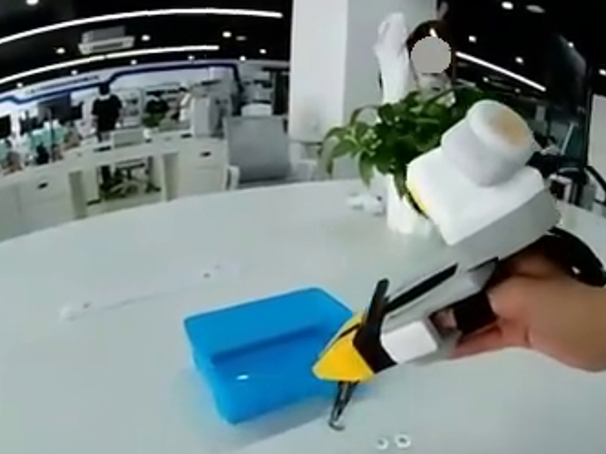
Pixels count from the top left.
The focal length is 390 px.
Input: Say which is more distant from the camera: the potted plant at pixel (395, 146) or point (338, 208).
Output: Point (338, 208)
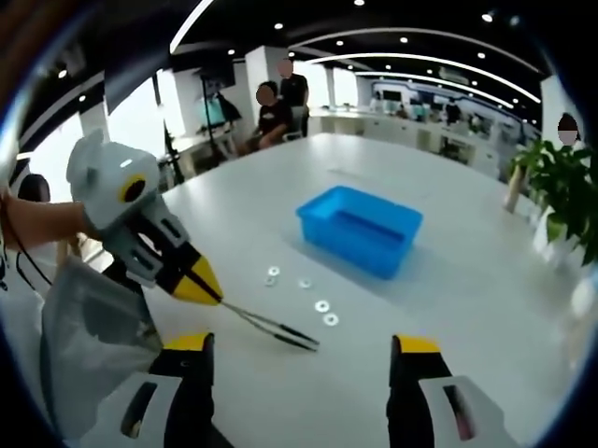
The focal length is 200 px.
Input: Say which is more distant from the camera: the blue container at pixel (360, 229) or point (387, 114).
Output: Point (387, 114)
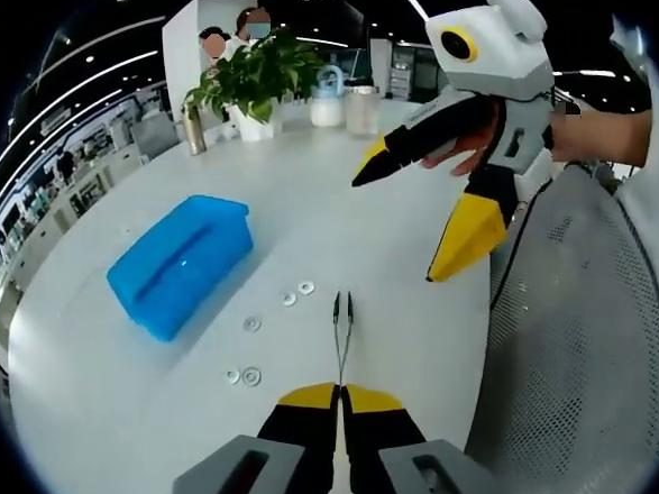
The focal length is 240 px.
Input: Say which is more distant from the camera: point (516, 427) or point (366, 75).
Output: Point (366, 75)
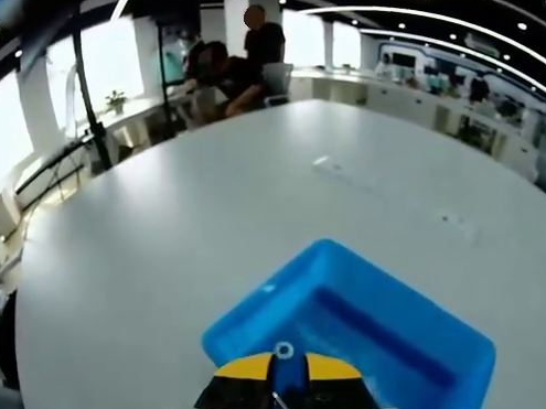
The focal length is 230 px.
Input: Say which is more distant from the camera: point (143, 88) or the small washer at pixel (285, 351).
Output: Point (143, 88)
